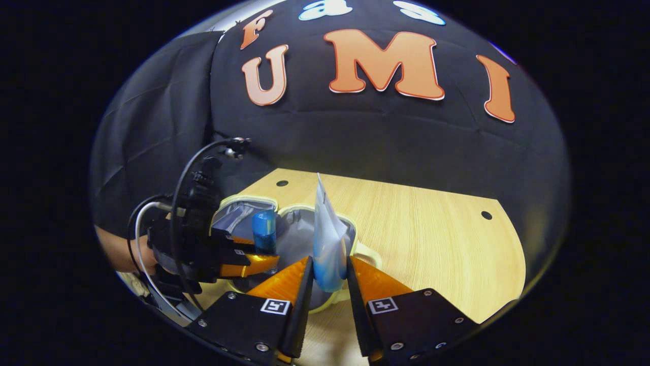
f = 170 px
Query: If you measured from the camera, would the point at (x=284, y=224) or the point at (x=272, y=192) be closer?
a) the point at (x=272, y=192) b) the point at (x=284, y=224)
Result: b
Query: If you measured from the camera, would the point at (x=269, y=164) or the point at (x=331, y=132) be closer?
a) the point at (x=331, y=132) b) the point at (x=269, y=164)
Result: a
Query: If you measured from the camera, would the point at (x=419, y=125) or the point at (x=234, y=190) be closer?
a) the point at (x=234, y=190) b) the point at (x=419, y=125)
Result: b
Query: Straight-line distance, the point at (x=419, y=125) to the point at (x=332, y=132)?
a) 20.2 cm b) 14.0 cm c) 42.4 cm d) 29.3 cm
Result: d
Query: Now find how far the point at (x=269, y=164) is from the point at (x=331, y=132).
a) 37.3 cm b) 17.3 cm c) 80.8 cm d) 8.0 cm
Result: a
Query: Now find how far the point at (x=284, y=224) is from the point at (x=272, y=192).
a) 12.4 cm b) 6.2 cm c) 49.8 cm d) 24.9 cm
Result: d
